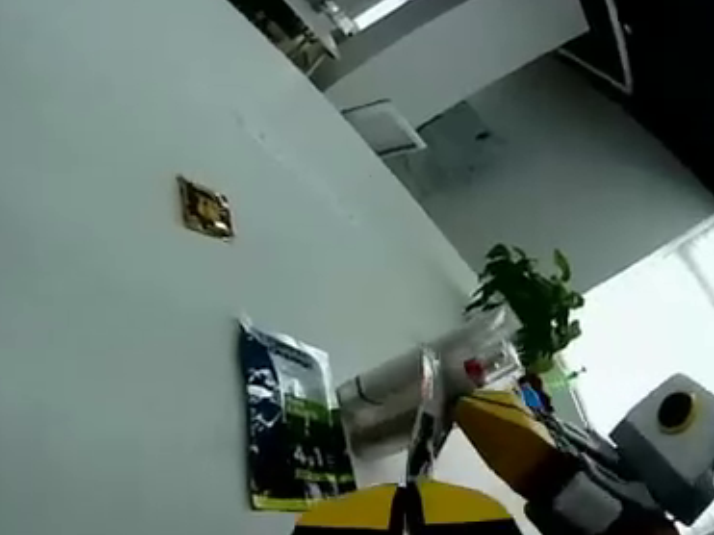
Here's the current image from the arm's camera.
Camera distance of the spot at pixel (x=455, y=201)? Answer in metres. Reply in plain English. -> Relative to the camera, the spot at pixel (x=455, y=201) sits at a depth of 3.291m.
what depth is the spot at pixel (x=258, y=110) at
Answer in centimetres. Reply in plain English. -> From the lens, the spot at pixel (x=258, y=110) is about 63.1cm away.
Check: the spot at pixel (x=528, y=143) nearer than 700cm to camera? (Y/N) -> Y.
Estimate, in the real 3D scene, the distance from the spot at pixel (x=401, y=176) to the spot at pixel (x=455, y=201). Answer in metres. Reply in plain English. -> The spot at pixel (x=455, y=201) lies at a distance from the spot at pixel (x=401, y=176) of about 0.689m.
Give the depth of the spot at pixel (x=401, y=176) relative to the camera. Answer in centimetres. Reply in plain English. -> Relative to the camera, the spot at pixel (x=401, y=176) sits at a depth of 375.9cm.
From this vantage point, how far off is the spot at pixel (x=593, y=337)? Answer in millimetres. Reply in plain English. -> The distance between the lens and the spot at pixel (x=593, y=337) is 2255mm.
